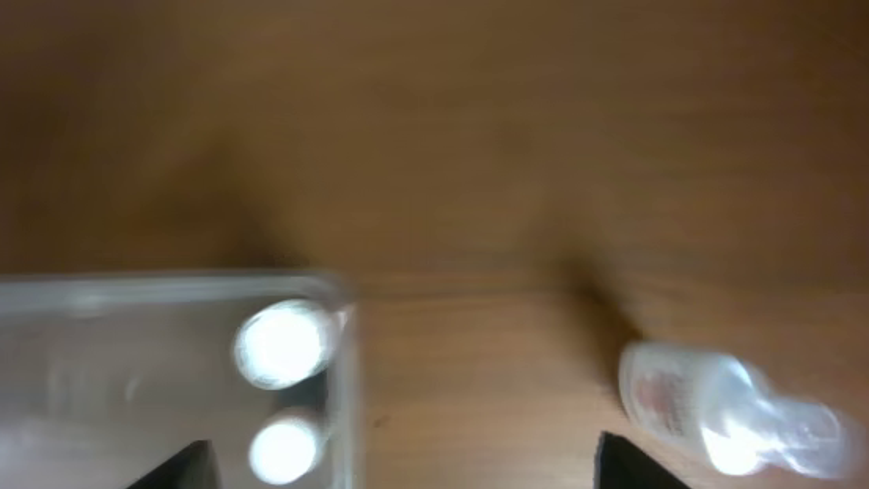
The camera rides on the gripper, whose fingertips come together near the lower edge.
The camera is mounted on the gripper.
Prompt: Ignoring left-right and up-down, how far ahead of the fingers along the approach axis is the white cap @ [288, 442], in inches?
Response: 4.5 in

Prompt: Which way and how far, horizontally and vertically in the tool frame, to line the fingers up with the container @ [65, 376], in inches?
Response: left: 9.0 in, then down: 5.4 in

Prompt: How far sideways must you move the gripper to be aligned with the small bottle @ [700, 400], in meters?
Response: right: 0.162 m

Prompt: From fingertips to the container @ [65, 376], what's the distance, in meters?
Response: 0.348 m

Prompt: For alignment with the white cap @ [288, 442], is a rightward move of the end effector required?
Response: nope

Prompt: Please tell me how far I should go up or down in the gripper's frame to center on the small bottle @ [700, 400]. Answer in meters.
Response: down: 0.094 m

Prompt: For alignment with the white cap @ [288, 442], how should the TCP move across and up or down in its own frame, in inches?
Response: left: 1.8 in, then down: 3.8 in

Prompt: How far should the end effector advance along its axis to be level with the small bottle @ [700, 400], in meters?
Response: 0.143 m

